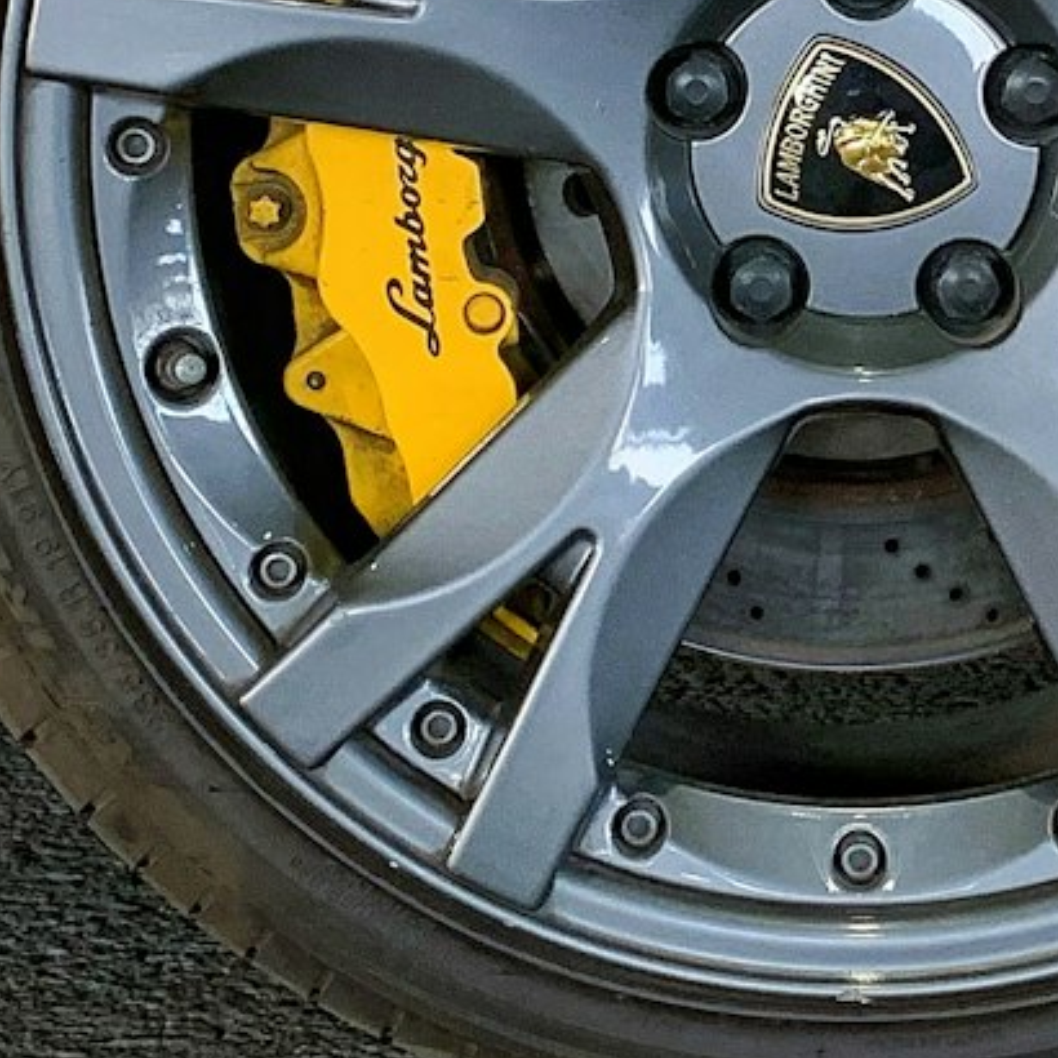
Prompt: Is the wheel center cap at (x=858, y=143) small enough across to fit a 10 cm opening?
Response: yes

